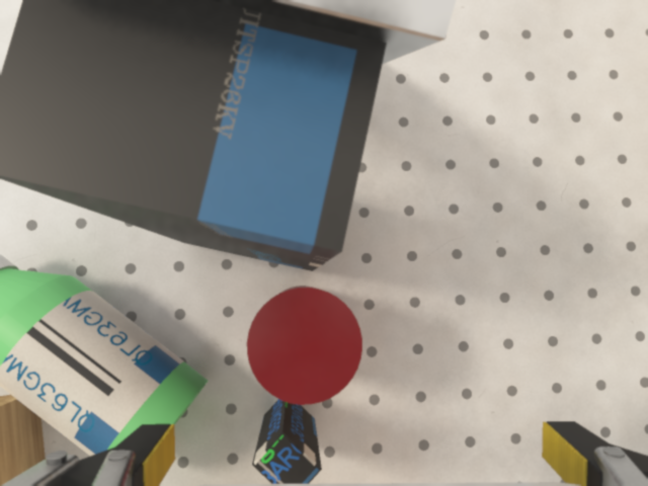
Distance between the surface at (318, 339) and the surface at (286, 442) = 4.3 cm
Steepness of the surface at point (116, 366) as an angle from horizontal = 36 deg
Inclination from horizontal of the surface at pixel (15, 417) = 90 deg
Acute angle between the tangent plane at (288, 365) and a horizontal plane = 0 deg
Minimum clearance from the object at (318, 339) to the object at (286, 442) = 1.4 cm
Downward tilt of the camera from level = 84 deg
